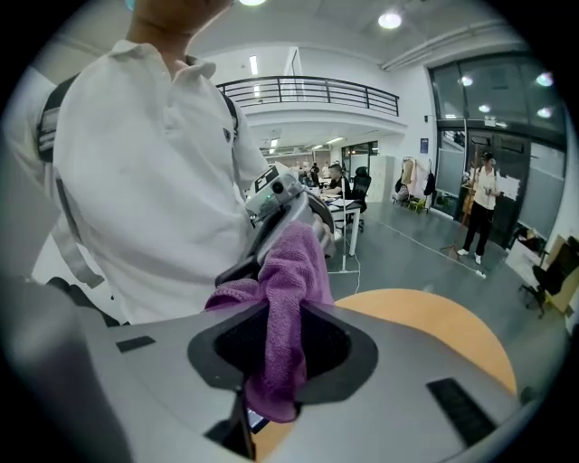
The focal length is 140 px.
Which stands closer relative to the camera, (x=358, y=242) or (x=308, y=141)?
(x=358, y=242)

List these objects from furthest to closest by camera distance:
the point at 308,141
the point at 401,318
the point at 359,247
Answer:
the point at 308,141 → the point at 359,247 → the point at 401,318

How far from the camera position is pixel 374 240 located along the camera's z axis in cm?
212.3

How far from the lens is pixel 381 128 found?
297.7 cm

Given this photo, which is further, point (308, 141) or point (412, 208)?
point (308, 141)

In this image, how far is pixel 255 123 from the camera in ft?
8.901

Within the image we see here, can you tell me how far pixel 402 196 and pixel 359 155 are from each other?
244.3cm

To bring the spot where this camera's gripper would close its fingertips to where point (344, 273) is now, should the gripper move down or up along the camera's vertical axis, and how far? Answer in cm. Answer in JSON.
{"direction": "down", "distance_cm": 43.9}

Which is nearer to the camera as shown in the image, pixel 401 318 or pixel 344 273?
pixel 401 318

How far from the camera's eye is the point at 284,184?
0.193 metres

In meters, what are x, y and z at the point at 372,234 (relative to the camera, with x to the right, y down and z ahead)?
(1.627, 0.006, 2.313)

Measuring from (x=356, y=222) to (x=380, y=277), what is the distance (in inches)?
29.12

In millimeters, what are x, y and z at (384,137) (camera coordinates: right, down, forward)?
(3649, -3554, 3735)

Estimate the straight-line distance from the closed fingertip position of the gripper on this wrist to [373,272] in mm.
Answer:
1837

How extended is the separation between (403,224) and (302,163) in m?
2.979

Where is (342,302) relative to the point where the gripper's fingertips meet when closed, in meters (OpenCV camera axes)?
(0.238, 0.225, 0.392)

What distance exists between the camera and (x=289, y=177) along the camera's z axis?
0.651ft

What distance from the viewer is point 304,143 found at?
166.89 inches

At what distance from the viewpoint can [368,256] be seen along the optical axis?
1785mm

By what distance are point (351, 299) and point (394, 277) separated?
1.399 metres

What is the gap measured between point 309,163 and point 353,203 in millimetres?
2486

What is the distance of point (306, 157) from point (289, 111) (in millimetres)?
1256

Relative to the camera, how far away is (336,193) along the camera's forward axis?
6.693 ft

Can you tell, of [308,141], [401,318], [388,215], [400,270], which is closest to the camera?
[401,318]

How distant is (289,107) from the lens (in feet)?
8.054

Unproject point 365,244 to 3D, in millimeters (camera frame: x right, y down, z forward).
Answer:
(1322, 169, 2054)
